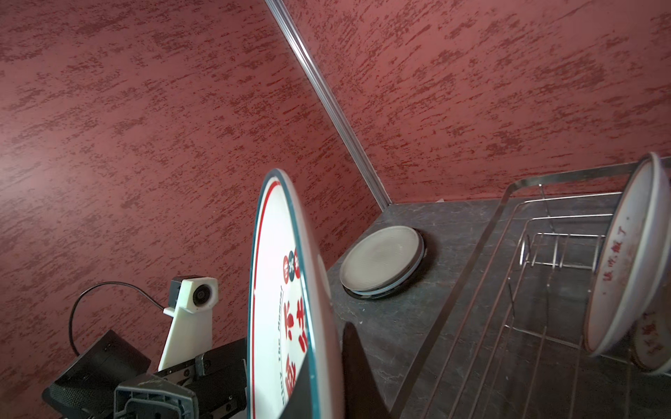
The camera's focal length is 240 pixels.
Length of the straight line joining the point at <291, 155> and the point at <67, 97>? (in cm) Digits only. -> 50.6
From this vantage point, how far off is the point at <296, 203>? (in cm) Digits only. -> 9.4
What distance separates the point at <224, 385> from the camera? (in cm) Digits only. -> 7.3
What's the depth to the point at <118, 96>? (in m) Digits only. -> 0.546
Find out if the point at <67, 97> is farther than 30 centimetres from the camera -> Yes.
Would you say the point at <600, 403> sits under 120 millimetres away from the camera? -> No.
